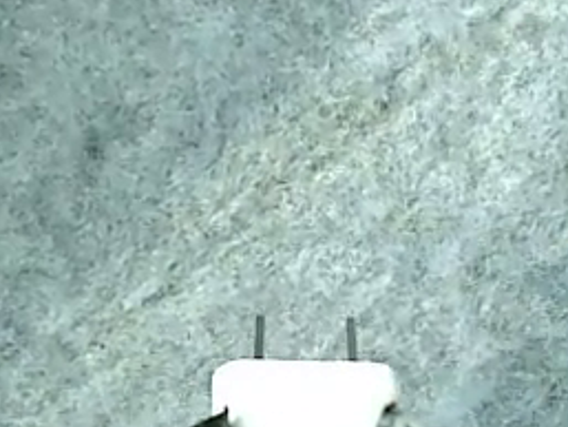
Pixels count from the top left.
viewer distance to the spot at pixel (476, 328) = 8.2 inches
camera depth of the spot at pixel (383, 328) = 8.3 inches
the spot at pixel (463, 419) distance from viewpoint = 8.4 inches
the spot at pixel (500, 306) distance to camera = 8.1 inches
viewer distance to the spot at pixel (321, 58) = 7.9 inches
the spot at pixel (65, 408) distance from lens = 8.9 inches
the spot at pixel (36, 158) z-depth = 8.4 inches
